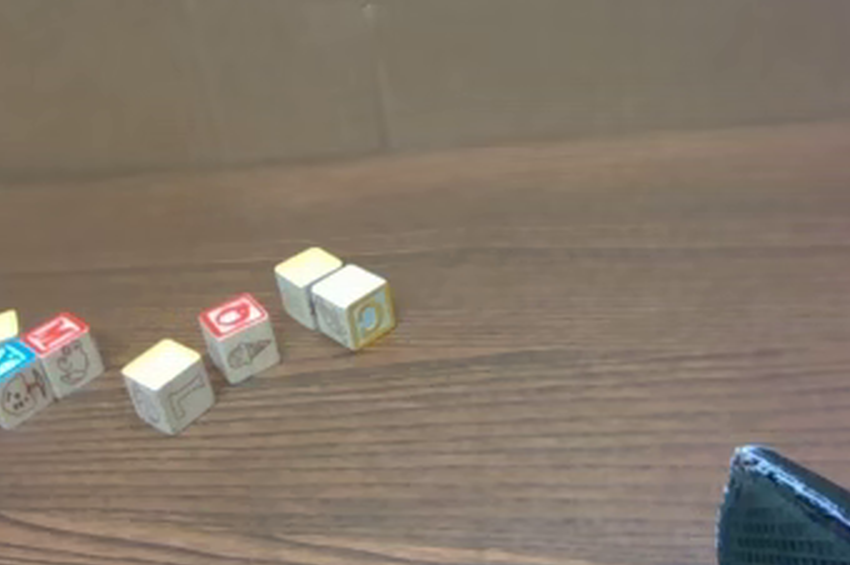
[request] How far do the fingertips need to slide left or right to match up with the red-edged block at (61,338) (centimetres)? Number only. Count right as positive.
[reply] -14.5
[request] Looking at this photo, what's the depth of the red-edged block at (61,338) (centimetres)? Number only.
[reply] 44.2
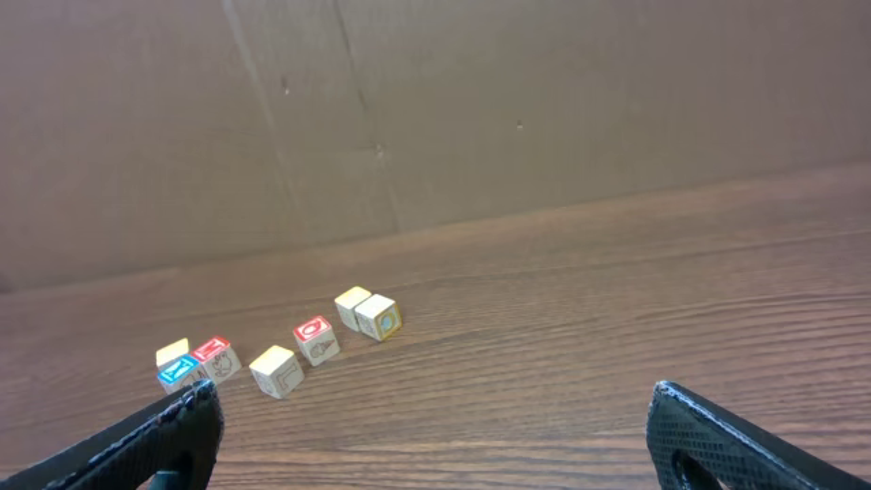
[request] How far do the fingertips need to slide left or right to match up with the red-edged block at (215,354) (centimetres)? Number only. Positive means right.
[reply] -20.7
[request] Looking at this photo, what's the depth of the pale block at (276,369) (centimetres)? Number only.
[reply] 37.9
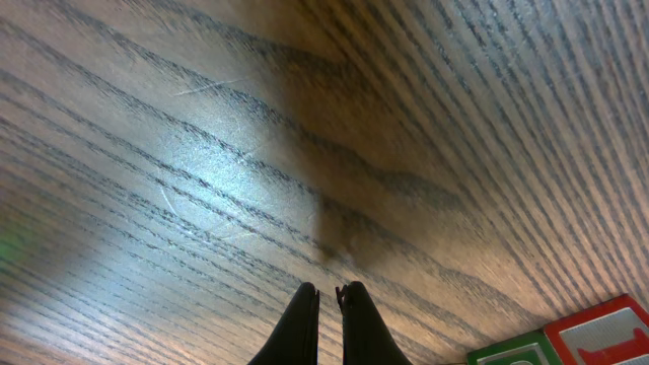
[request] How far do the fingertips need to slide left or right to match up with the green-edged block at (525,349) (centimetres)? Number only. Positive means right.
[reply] +7.2
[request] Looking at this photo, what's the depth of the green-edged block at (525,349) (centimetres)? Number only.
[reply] 11.6
